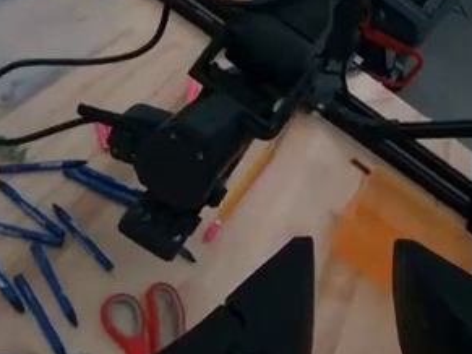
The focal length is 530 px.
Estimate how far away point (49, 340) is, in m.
0.452
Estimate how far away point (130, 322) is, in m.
0.499
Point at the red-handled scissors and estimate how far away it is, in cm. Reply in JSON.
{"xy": [141, 332], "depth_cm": 49.7}
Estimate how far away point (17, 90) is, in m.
0.573
